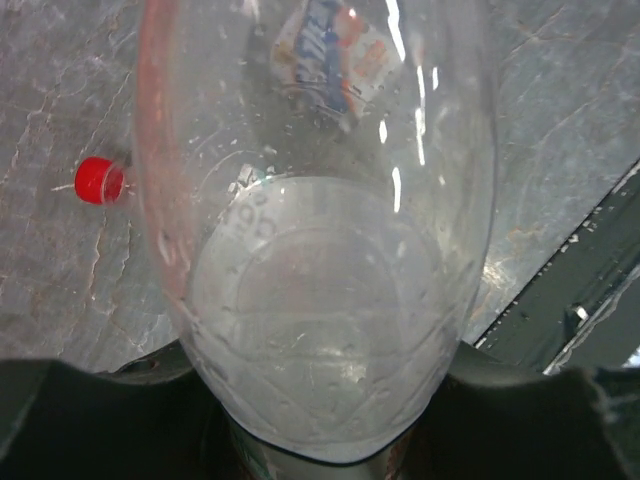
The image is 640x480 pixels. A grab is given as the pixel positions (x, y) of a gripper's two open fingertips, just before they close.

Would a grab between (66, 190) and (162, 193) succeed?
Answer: Yes

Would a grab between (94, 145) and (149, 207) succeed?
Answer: Yes

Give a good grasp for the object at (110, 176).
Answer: [[111, 219], [121, 147]]

